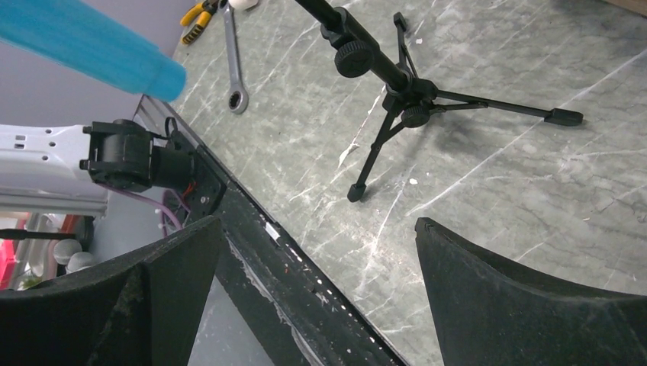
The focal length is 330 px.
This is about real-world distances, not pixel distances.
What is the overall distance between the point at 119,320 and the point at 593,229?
276mm

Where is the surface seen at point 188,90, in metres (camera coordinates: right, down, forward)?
(-0.258, -0.167, 0.605)

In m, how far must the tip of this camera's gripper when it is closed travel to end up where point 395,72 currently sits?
0.139

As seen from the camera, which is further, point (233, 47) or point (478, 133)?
point (233, 47)

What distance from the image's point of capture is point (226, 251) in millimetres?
457

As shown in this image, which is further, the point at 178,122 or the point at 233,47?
the point at 178,122

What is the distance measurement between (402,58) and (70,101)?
65.9 centimetres

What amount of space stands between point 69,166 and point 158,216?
0.685 feet

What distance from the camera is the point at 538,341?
61mm

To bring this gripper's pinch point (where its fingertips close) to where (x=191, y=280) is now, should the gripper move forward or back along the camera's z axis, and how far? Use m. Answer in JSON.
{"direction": "back", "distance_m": 0.032}

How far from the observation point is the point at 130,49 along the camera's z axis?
0.169 m

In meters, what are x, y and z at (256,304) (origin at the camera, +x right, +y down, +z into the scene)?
(-0.089, 0.151, 0.406)

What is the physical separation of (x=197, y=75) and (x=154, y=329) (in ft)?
1.908

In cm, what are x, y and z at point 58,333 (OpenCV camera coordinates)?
(-5.0, 2.8, 6.1)

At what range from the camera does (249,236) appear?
439 millimetres

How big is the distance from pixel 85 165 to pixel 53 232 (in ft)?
1.659

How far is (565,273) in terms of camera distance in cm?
23.1

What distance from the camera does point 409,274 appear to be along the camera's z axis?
300 millimetres

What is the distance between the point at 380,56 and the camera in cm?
21.4

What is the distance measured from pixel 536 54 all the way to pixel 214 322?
47.8 centimetres

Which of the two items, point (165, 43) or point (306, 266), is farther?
point (165, 43)

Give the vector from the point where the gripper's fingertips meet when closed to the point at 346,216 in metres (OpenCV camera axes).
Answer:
(0.024, 0.019, 0.202)

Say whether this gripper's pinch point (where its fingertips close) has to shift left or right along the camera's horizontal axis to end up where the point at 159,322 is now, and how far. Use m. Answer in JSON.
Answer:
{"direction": "left", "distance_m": 0.044}

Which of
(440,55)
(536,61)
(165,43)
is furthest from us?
(165,43)

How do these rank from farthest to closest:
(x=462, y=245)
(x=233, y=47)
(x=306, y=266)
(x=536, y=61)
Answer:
(x=233, y=47) > (x=306, y=266) > (x=536, y=61) > (x=462, y=245)

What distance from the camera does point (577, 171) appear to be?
0.237m

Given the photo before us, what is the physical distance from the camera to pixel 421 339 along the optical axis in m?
0.285
